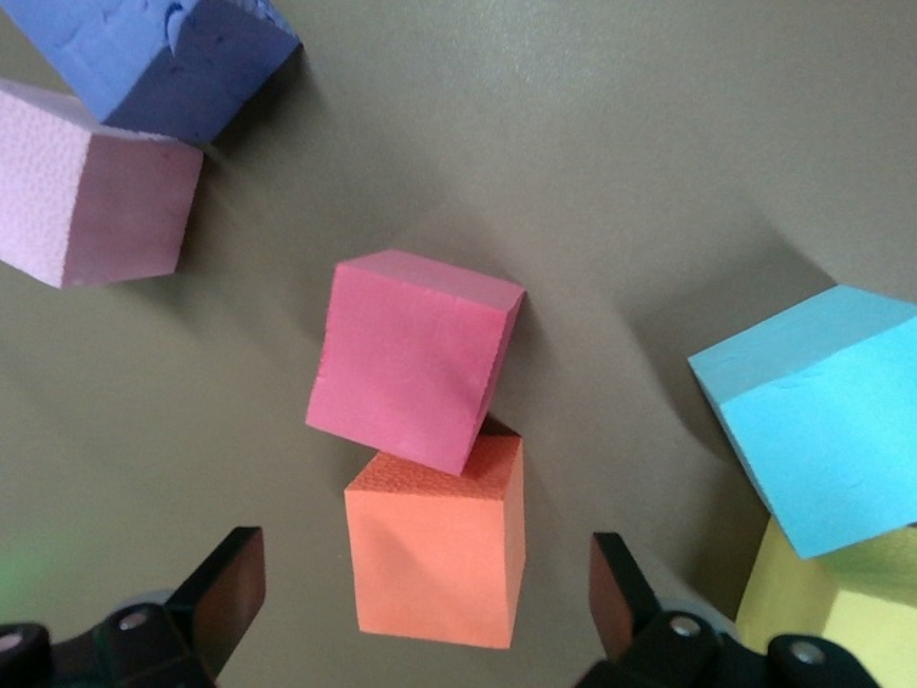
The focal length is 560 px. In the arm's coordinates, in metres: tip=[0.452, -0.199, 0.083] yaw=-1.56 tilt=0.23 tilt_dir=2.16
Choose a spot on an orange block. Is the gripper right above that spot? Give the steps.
Orange block: pixel (437, 539)
Spot straight below the gripper: (451, 508)
Gap right in the image ≈ -0.005 m
Gap up in the image ≈ -0.013 m
Image right, in the arm's axes = (cos(yaw), sin(yaw)) = (cos(-1.56), sin(-1.56)) = (0.011, -1.000)
Image up, in the arm's axes = (-sin(yaw), cos(yaw)) = (1.000, 0.011)
Move = gap right × image right + gap up × image up = -0.005 × (0.011, -1.000) + (-0.013) × (1.000, 0.011) = (-0.013, 0.005) m
New position = tip + move = (0.452, -0.199) + (-0.013, 0.005) = (0.439, -0.194) m
Length of the move = √((-0.013)² + 0.005²) = 0.014 m
Lined up (within 0.02 m)? 0.014 < 0.02, so yes
